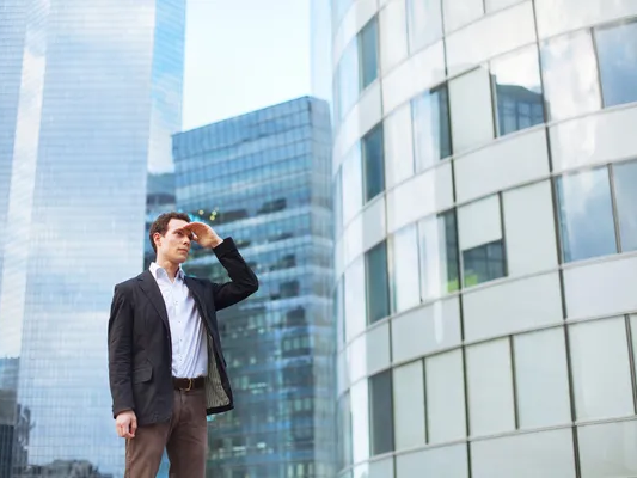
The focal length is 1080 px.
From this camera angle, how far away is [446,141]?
2453cm

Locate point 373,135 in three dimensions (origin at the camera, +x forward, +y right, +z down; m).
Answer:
(28.03, 1.42, -2.68)

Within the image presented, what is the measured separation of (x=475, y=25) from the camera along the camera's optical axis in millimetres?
24351

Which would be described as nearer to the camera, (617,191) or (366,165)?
(617,191)

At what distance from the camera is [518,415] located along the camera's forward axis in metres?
21.2

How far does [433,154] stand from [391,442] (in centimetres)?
669

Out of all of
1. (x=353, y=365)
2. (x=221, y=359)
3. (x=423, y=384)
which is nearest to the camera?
(x=221, y=359)

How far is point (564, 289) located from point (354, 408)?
8.66m

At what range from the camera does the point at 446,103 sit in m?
24.7

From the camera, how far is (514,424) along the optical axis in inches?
834

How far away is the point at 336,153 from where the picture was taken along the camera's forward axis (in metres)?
32.4

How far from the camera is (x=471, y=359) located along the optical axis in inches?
882

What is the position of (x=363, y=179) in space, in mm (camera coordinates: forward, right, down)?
(28530, 1196, -1559)

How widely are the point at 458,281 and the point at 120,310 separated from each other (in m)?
18.8

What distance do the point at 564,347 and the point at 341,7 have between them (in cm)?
1439

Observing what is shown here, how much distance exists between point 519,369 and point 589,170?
4180 millimetres

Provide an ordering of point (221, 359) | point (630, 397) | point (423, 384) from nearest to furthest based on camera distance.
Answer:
1. point (221, 359)
2. point (630, 397)
3. point (423, 384)

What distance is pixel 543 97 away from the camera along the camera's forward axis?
22.6m

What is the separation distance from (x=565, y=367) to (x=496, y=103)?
240 inches

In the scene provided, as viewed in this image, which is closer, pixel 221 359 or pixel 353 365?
pixel 221 359

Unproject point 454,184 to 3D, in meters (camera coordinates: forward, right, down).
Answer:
(23.95, 3.01, -1.20)

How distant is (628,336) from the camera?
19.9 metres
